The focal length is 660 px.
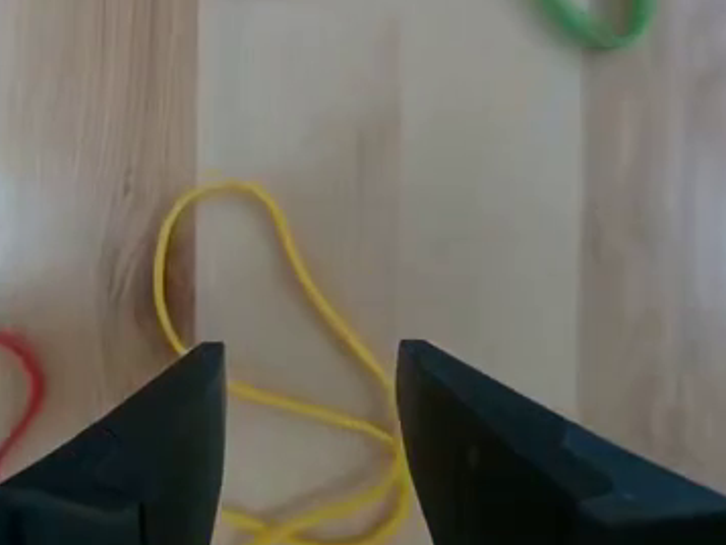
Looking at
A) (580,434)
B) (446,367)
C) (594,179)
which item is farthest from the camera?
(594,179)

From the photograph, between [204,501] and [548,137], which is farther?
[548,137]

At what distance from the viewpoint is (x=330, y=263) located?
144mm

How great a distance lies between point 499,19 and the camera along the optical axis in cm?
15.1

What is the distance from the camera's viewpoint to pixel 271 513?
14.4 cm

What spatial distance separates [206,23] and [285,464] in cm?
9.6

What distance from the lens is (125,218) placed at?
13.2 cm

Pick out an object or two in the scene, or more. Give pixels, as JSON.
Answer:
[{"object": "yellow band", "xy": [275, 373]}]

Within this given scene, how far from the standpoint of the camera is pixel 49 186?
127 millimetres

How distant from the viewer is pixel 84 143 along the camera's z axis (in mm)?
129

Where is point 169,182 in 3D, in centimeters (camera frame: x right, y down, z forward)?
(-4.1, -1.9, 13.4)

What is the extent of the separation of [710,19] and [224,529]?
0.160 m

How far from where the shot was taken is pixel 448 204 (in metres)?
0.150

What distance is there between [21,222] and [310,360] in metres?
0.068

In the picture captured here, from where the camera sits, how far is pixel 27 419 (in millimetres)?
129

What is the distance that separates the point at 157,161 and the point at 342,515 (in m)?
0.087

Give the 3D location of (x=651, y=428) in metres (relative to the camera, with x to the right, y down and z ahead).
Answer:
(0.066, 0.036, 0.167)

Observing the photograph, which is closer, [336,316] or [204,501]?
[204,501]
